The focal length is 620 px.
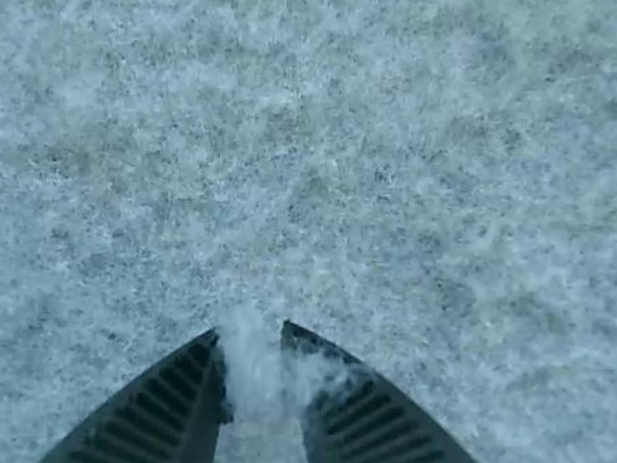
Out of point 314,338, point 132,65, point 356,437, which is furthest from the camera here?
point 132,65

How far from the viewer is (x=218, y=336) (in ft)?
0.427

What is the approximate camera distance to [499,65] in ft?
0.467

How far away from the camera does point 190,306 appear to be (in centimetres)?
13.5

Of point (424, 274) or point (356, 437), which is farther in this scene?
point (424, 274)

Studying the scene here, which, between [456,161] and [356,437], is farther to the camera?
[456,161]

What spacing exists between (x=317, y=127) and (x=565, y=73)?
5.6 cm

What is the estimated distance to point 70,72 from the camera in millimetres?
142

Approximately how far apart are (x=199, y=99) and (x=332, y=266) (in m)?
0.048

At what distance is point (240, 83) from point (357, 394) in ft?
0.244

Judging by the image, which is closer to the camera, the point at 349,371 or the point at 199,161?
the point at 349,371

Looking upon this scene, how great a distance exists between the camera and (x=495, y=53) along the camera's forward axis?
14.3 centimetres

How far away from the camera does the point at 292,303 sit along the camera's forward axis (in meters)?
0.135

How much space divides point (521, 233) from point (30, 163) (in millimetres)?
110

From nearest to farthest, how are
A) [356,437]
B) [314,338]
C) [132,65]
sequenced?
[356,437], [314,338], [132,65]

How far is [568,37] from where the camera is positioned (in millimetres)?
143

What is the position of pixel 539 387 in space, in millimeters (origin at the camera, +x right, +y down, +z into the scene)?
(48, 33, 133)

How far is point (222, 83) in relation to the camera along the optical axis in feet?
0.464

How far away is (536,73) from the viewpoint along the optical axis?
0.142m

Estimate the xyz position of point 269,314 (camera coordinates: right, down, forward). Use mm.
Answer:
(-9, 18, 135)

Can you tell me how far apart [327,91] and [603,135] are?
0.200ft

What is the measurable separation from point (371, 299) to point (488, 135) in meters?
0.044

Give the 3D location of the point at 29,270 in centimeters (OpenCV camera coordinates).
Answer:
(-6.2, 0.9, 13.6)
